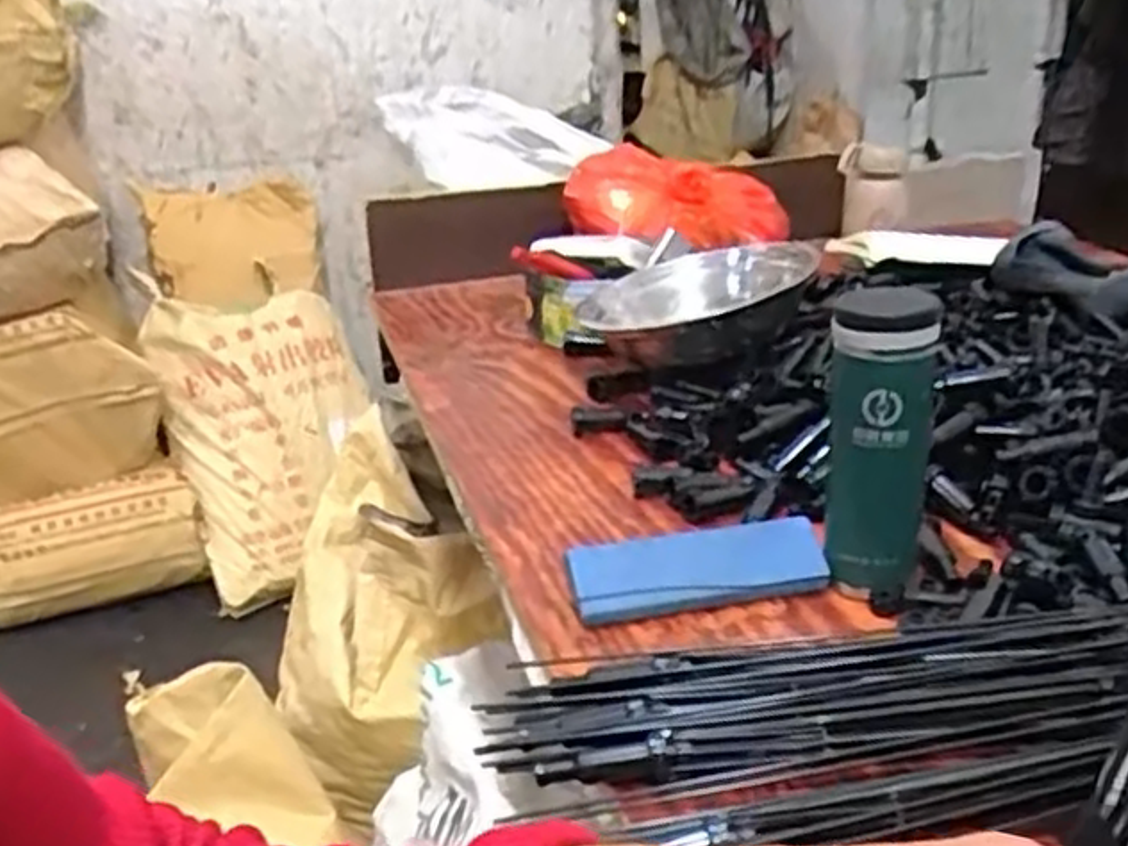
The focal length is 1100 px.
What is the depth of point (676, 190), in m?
1.341
